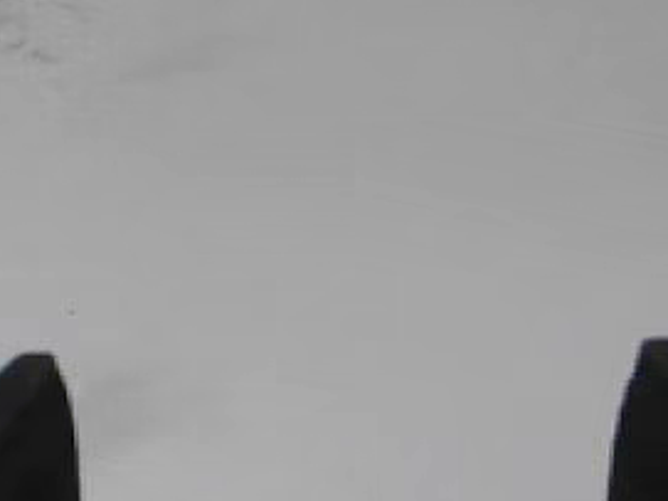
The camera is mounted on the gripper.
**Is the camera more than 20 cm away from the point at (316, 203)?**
Yes

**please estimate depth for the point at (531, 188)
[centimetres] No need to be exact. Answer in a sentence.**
The point at (531, 188) has a depth from the camera of 42 cm.

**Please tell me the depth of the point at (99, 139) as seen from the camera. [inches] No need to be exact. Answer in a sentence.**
The distance between the lens and the point at (99, 139) is 18 in.

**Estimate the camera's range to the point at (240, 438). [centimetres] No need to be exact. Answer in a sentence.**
Looking through the camera, the point at (240, 438) is about 37 cm away.

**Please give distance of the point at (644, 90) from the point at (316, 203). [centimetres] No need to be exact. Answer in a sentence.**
distance from the point at (644, 90) to the point at (316, 203) is roughly 13 cm

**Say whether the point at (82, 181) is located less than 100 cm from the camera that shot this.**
Yes

